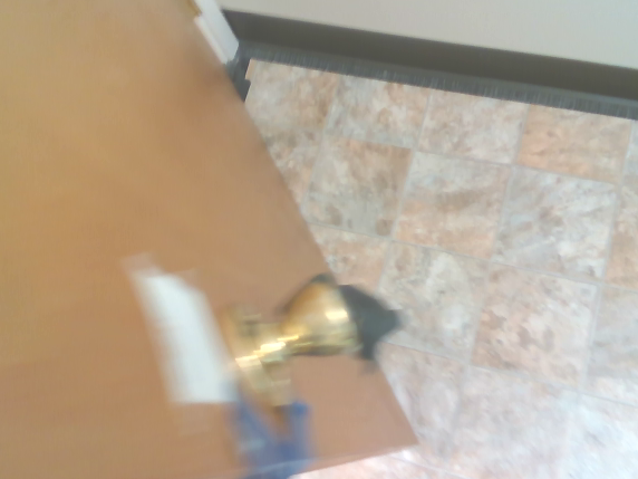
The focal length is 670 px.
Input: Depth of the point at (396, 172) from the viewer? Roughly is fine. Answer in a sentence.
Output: The point at (396, 172) lies at roughly 1.4 m from the camera.
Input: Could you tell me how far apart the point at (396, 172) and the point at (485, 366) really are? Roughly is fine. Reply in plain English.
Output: Straight-line distance, the point at (396, 172) to the point at (485, 366): 0.4 m.
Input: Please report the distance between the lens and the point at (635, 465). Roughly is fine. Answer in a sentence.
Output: Measured from the camera, the point at (635, 465) is 1.1 m away.
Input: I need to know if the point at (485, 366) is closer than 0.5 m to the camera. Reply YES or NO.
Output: NO
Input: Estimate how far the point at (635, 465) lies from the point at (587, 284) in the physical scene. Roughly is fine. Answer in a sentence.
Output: Measured point to point, the point at (587, 284) and the point at (635, 465) are 0.3 m apart.
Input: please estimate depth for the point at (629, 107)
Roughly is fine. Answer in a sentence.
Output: The point at (629, 107) is at a depth of 1.3 m.
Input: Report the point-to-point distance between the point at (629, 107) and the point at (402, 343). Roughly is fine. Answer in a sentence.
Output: The Euclidean distance from the point at (629, 107) to the point at (402, 343) measures 0.6 m.
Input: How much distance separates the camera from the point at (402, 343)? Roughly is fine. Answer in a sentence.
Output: In this image, the depth of the point at (402, 343) is roughly 1.3 m.
